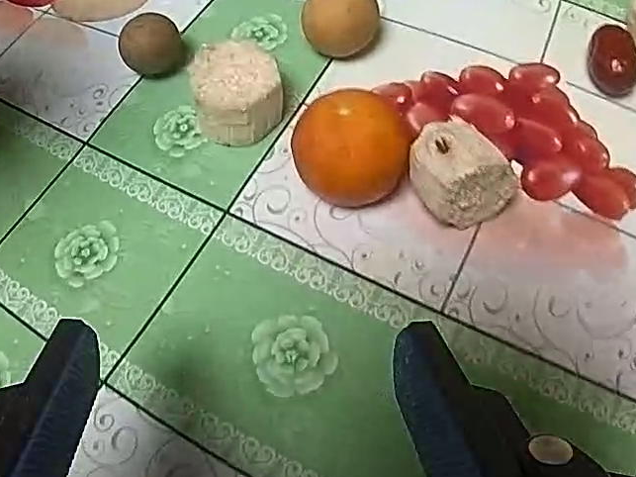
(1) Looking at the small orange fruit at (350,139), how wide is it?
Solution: It's about 3.2 cm across.
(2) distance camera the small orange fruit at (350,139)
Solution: Somewhere near 15.5 cm.
